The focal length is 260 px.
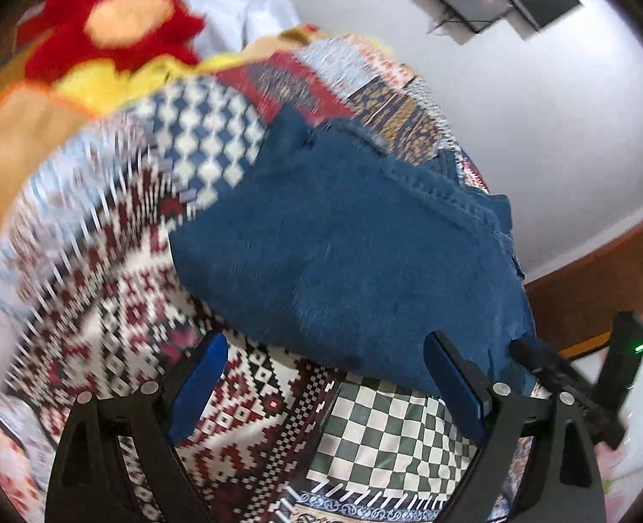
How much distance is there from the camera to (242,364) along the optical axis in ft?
0.54

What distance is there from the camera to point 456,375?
7.7cm

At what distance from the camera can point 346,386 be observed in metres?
0.18

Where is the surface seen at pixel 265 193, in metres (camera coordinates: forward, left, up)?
(0.173, 0.039, 0.046)

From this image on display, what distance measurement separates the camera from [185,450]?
114 mm

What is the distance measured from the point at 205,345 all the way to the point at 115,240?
0.321 feet

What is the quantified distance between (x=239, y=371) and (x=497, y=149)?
1656 mm

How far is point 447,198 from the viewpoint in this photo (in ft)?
0.86

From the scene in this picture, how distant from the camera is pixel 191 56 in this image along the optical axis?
253 millimetres

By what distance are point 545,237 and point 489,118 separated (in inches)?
44.08

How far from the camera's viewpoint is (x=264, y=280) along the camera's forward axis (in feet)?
0.48

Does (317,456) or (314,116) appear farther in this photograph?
(314,116)

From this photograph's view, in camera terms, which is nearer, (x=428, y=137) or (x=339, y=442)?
(x=339, y=442)

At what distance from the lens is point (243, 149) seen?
0.19m

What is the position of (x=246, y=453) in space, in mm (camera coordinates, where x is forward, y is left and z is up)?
(131, 49, -124)

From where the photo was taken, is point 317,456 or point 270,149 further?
point 270,149

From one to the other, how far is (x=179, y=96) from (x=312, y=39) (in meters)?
0.34
